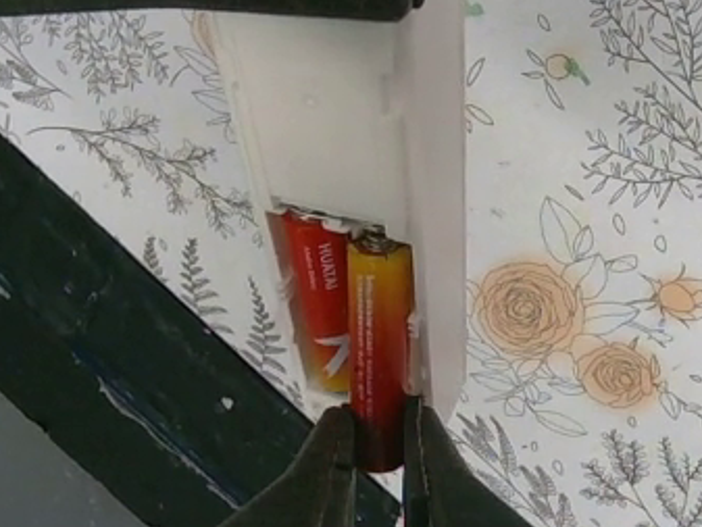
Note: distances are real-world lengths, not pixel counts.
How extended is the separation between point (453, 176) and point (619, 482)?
234 millimetres

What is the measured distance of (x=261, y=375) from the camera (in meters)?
0.359

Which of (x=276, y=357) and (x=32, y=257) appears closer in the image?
(x=276, y=357)

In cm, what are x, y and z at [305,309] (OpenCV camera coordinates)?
(-0.8, 0.8, 14.1)

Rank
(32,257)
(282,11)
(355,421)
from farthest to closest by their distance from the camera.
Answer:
(32,257)
(355,421)
(282,11)

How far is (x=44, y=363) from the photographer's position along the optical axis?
0.399 meters

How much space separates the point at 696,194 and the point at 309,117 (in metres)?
0.196

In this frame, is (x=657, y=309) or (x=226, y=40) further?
(x=657, y=309)

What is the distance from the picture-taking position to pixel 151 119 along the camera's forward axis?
329mm

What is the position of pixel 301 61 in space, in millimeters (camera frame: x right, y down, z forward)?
(-6, -25, 104)

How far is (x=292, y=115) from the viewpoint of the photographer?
11.1cm

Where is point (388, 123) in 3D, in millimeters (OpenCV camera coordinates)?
(5, -18, 107)

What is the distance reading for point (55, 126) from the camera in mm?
346

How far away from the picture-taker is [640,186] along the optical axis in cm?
27.2

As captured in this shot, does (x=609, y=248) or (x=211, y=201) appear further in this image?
(x=211, y=201)

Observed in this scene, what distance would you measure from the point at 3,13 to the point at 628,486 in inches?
11.28

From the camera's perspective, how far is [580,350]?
11.81 inches

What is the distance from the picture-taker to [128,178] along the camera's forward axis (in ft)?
1.125

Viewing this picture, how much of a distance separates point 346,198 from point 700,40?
0.591 feet

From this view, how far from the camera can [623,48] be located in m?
0.259

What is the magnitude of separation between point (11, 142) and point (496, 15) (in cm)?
21.5

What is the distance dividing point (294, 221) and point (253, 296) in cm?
21.8

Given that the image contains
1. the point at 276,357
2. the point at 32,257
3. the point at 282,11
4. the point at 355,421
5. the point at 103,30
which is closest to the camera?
the point at 282,11
